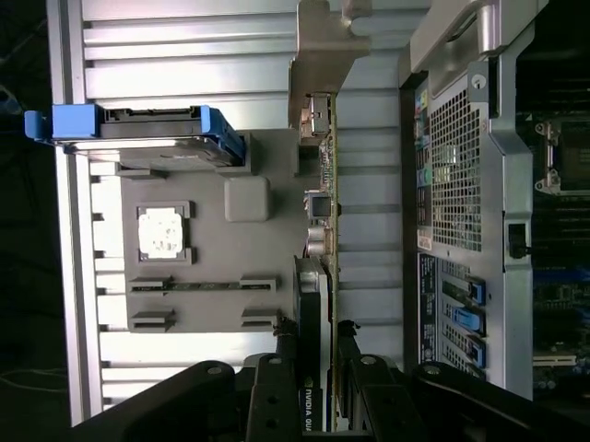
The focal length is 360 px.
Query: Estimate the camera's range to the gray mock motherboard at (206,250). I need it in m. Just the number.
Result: 0.376
